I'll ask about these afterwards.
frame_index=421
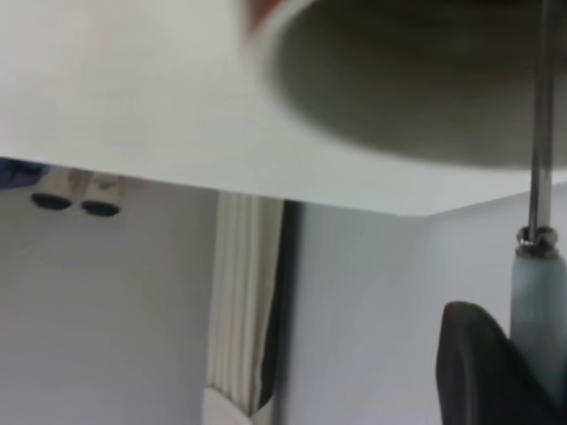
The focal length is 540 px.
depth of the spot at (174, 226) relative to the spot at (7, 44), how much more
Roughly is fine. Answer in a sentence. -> It's 1.17 metres farther away.
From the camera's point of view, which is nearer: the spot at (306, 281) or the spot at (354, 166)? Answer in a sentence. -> It looks like the spot at (354, 166) is nearer.
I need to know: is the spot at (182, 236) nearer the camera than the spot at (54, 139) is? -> nope
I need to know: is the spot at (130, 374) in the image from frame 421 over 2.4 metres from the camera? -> nope
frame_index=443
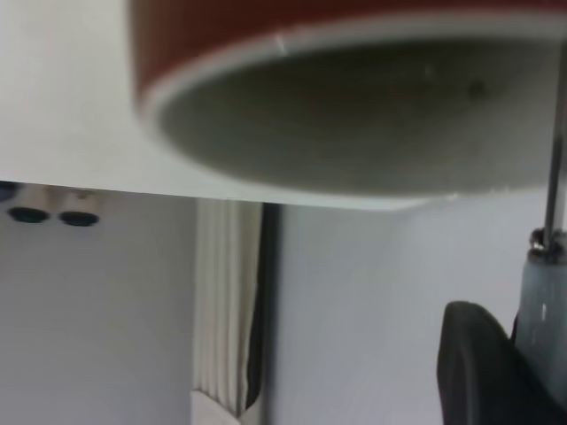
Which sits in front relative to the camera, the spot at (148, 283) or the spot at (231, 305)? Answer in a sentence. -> The spot at (231, 305) is nearer the lens.
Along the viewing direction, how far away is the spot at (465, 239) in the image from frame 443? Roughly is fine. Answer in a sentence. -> That's 0.59 metres.
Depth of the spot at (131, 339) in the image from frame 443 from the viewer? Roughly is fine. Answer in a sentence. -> The camera is 1.39 metres from the spot at (131, 339) in the image from frame 443.
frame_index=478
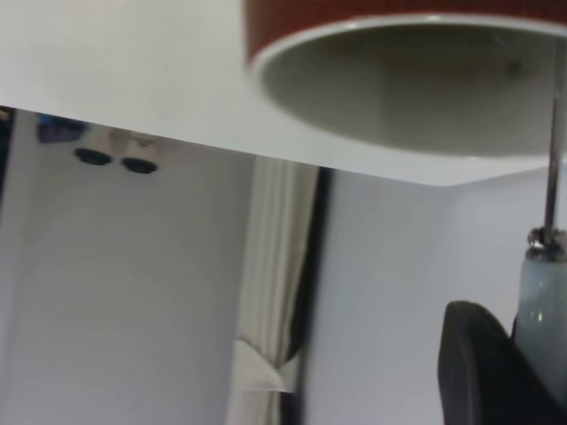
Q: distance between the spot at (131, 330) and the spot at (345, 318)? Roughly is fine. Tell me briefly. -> Best guess: 0.66 metres.
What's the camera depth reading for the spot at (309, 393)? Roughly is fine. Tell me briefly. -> Somewhere near 1.17 metres.
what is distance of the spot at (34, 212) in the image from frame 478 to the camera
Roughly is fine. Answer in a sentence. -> I'd say 1.42 metres.
